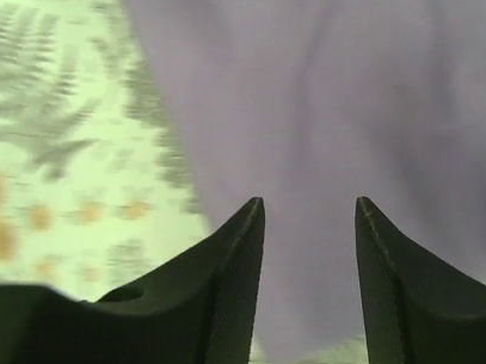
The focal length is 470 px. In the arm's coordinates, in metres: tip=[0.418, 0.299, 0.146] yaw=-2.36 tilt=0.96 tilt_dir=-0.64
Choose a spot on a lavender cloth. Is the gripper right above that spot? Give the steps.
Lavender cloth: at (457, 49)
Going straight down, the gripper lands at: (360, 196)
Gap right in the image ≈ 0.056 m
Gap up in the image ≈ 0.082 m
Image right, in the arm's axes = (cos(yaw), sin(yaw)) = (cos(-2.36), sin(-2.36)) = (-0.710, -0.704)
Image up, in the arm's axes = (-sin(yaw), cos(yaw)) = (0.704, -0.710)
Move = gap right × image right + gap up × image up = 0.056 × (-0.710, -0.704) + 0.082 × (0.704, -0.710) = (0.018, -0.098) m
Goal = tip + move = (0.418, 0.299) + (0.018, -0.098) = (0.436, 0.201) m
Length of the move = √(0.018² + (-0.098)²) = 0.100 m
Lined up (within 0.02 m)? 0.100 ≥ 0.02, so no
